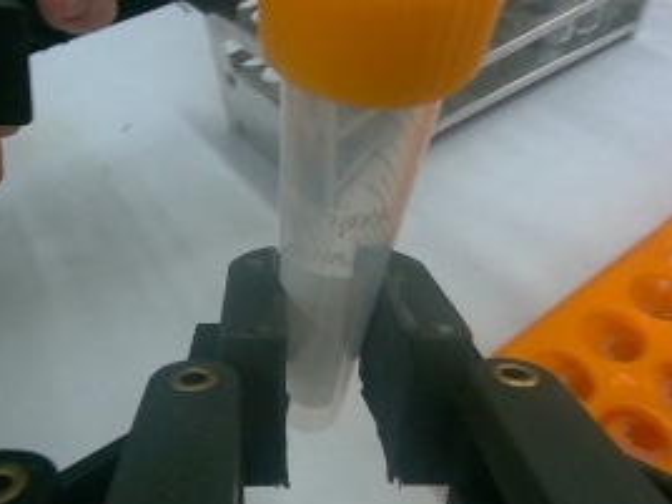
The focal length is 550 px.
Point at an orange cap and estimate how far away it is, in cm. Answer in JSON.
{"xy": [374, 53], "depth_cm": 4.9}
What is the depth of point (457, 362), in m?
0.08
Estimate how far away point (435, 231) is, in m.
0.26
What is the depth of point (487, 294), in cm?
23.3
